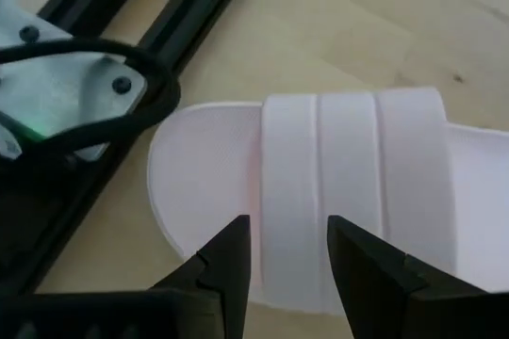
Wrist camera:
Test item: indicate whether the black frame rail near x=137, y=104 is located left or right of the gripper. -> left
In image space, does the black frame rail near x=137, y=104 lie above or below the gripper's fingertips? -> above
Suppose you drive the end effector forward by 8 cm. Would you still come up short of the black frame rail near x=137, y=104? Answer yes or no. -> no
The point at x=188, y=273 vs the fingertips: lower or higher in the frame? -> lower
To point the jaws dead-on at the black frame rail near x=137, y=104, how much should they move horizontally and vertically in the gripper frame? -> left by 7.2 cm and up by 3.6 cm
